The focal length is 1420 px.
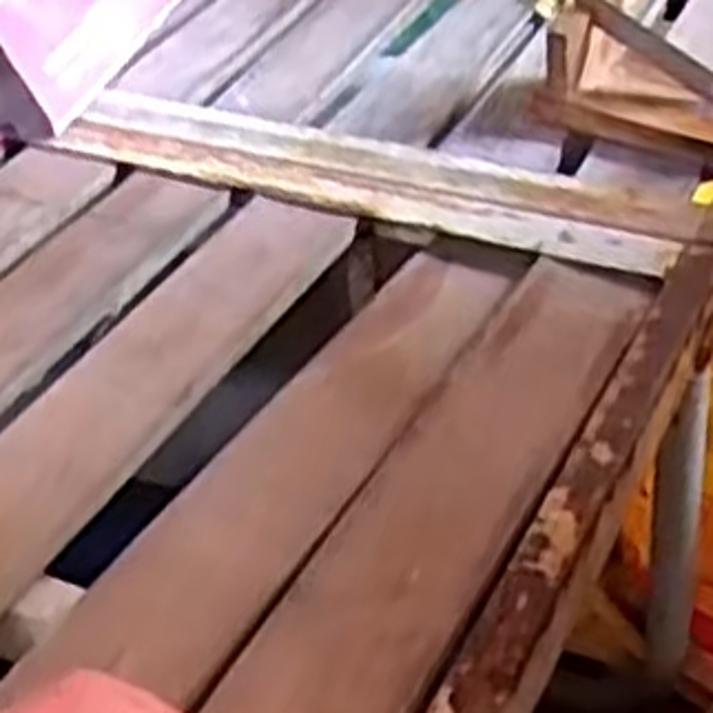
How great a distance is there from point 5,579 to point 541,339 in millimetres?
245

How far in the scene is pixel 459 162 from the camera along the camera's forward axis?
28.56 inches

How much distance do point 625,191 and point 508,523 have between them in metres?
0.238

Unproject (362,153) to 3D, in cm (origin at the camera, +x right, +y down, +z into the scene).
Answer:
(0.3, -10.6, 73.8)

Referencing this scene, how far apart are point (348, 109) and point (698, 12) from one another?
23.4 cm

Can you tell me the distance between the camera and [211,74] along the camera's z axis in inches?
32.66

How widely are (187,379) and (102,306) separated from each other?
80 millimetres

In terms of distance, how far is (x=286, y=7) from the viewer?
0.873 metres

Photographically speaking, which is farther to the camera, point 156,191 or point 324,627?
point 156,191

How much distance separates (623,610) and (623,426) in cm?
34.7

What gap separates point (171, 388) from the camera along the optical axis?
1.940ft

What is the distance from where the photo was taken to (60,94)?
0.786 metres

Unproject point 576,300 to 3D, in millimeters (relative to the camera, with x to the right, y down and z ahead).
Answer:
(100, -26, 638)

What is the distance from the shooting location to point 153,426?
575 mm

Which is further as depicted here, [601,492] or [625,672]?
[625,672]

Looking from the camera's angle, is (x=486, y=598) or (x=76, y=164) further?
(x=76, y=164)

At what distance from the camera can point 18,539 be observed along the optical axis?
52.3 centimetres

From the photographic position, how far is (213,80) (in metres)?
0.821

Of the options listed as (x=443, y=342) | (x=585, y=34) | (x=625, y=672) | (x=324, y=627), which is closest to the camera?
(x=324, y=627)

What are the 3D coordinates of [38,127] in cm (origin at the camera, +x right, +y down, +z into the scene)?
(-17.4, -12.6, 77.4)

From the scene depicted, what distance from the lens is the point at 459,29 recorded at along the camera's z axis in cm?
81.6

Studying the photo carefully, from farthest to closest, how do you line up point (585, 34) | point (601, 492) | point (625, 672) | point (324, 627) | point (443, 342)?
1. point (625, 672)
2. point (585, 34)
3. point (443, 342)
4. point (601, 492)
5. point (324, 627)

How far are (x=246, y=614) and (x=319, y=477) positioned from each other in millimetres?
65
